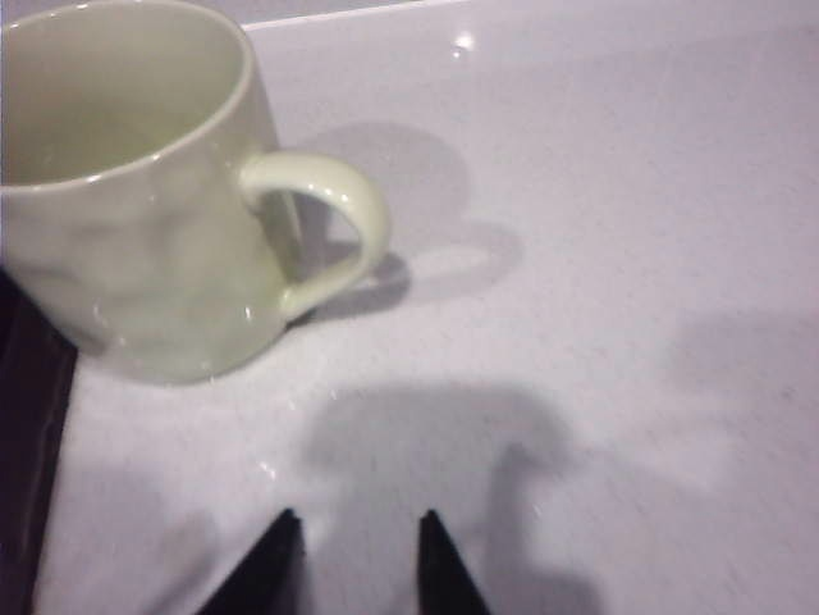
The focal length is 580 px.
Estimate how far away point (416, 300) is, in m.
0.220
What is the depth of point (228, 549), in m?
0.166
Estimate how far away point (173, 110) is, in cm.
20.5
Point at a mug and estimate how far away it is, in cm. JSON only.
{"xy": [151, 223], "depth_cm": 14.2}
